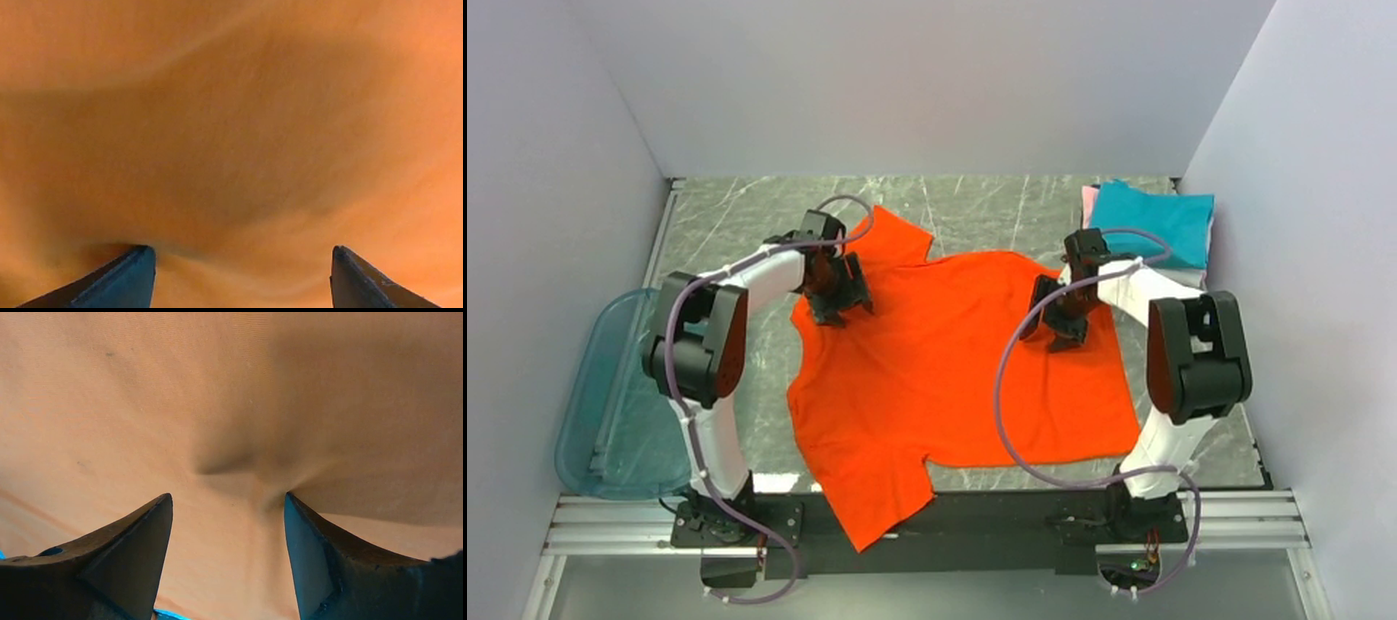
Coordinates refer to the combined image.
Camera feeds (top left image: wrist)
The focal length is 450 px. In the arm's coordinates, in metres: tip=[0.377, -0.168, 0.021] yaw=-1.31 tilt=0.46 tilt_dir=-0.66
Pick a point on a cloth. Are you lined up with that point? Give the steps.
Cloth: at (259, 95)
Spot straight below the gripper: (230, 235)
Error right in the image ~ 0.010 m
Error up in the image ~ 0.051 m
Image right, in the arm's axes = (cos(yaw), sin(yaw)) = (cos(-1.31), sin(-1.31)) = (0.258, -0.966)
Image up, in the arm's axes = (-sin(yaw), cos(yaw)) = (0.966, 0.258)
Move = error right * image right + error up * image up = 0.010 * (0.258, -0.966) + 0.051 * (0.966, 0.258) = (0.052, 0.003) m
Goal = tip + move = (0.377, -0.168) + (0.052, 0.003) = (0.429, -0.165) m
Length of the move = sqrt(0.052**2 + 0.003**2) = 0.052 m
Lined up (within 0.02 m)? 0.052 >= 0.02, so no
